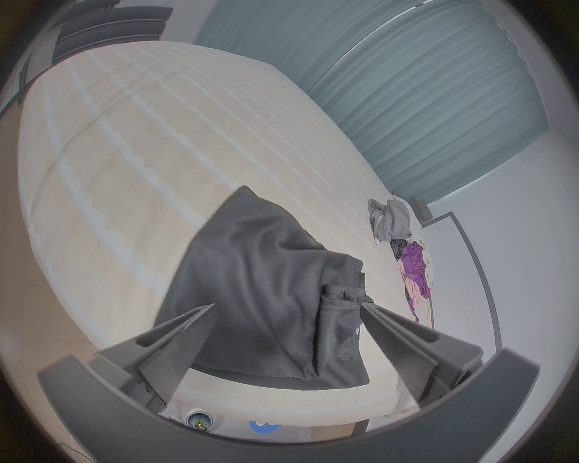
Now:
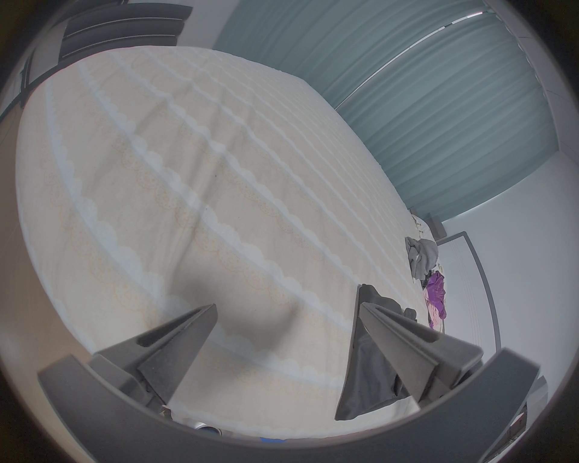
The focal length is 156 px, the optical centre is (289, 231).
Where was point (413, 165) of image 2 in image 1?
[392, 145]
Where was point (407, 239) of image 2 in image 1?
[371, 201]
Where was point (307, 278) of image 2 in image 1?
[154, 160]
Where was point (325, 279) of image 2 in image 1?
[178, 168]
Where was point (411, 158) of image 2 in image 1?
[389, 137]
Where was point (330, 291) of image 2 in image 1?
[180, 179]
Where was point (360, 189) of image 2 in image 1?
[294, 135]
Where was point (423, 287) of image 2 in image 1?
[397, 257]
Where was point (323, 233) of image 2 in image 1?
[198, 139]
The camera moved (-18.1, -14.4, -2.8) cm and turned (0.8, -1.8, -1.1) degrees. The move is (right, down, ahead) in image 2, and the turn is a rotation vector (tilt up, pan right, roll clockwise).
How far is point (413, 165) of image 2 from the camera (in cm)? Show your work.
Match in image 1: (392, 145)
Lens distortion: too large to triangulate
Estimated depth ≈ 121.9 cm
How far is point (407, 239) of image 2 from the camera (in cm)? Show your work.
Match in image 1: (371, 201)
Lens distortion: too large to triangulate
Estimated depth ≈ 60.4 cm
